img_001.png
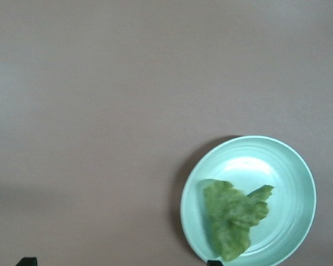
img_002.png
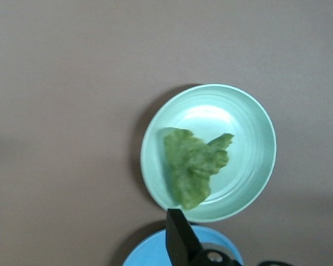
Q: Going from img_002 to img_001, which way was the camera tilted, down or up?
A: up
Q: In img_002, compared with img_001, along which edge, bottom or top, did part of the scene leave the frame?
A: top
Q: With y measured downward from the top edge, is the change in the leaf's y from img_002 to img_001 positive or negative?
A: positive
